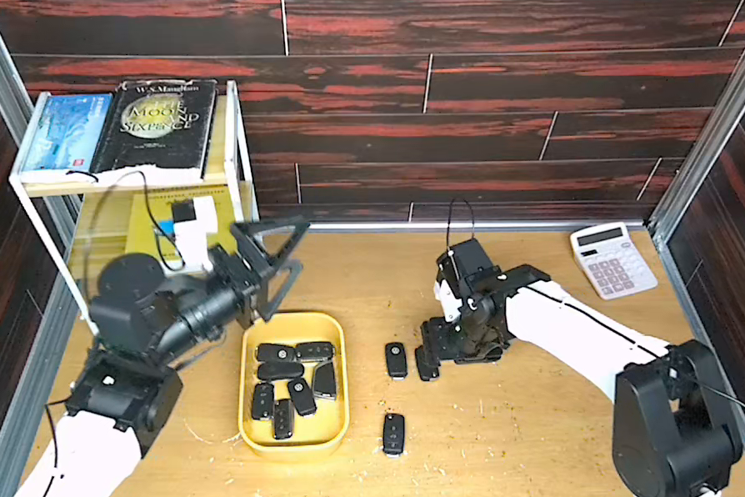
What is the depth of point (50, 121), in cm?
88.8
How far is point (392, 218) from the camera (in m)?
1.259
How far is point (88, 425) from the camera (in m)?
0.520
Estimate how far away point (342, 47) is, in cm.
94.6
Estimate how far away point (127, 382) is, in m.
0.548
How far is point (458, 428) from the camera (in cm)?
95.9
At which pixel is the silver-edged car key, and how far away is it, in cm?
(282, 415), 95.4 cm
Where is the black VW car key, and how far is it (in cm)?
(303, 404), 97.5 cm
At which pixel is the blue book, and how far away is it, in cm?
(68, 135), 87.1 cm
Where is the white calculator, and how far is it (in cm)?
(611, 255), 115.5 cm
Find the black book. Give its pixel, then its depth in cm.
(150, 124), 87.9 cm
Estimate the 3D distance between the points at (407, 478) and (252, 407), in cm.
26.3
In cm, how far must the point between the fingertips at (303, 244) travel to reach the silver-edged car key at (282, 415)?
37.9
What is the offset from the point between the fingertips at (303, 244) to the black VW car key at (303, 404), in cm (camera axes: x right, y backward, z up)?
-1.8, -30.5, -23.1
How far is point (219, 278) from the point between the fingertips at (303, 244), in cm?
10.6
